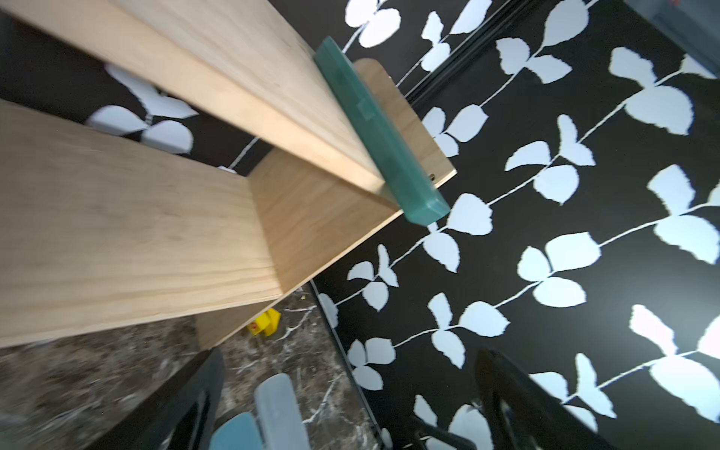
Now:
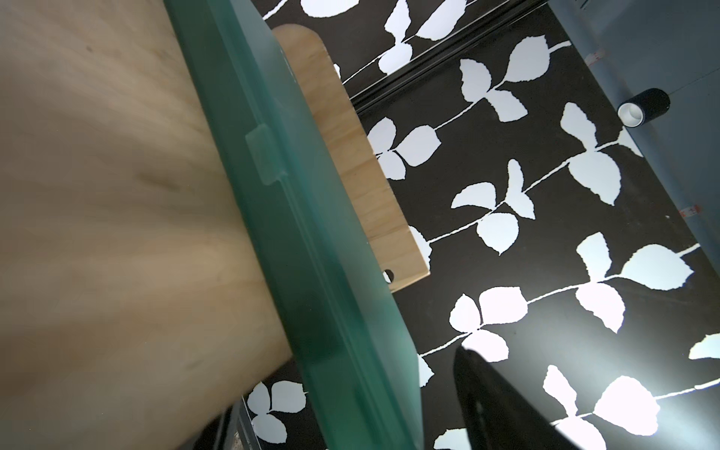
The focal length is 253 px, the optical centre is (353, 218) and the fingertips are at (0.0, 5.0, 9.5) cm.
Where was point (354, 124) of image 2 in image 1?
[405, 106]
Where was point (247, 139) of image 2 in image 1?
[357, 106]
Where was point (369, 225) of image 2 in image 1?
[418, 155]
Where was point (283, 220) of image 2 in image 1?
[377, 133]
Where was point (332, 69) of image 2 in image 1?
[388, 79]
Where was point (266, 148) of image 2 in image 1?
[365, 107]
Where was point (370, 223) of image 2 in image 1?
[419, 152]
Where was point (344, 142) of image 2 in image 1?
[399, 114]
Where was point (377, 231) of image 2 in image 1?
[423, 156]
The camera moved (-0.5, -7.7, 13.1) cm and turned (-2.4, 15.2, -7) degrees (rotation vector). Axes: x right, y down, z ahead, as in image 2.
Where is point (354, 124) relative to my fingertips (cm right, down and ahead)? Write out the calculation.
In image 1: (405, 106)
Lens distortion: small, but non-square pixels can throw off triangulation
Estimated depth: about 16.5 cm
Right of the camera: about 0.1 cm
Down from the camera: about -5.7 cm
Offset = (right, down, depth) - fingertips = (0.1, -5.7, 16.5) - (0.0, 5.0, 9.5) = (0.1, -10.7, 7.0) cm
Would the fingertips close on that exact spot? no
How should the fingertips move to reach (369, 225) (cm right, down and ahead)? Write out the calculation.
In image 1: (418, 155)
Lens distortion: small, but non-square pixels can throw off triangulation
Estimated depth: about 15.4 cm
Right of the camera = (x - centre x) * depth / focal length = (369 - 353) * 15.4 / 253 = 1.0 cm
Down from the camera = (y - centre y) * depth / focal length = (225 - 218) * 15.4 / 253 = 0.4 cm
Offset = (right, down, depth) - fingertips = (1.0, 0.4, 15.4) - (0.0, 5.0, 9.5) = (1.0, -4.6, 5.9) cm
Would the fingertips close on that exact spot? no
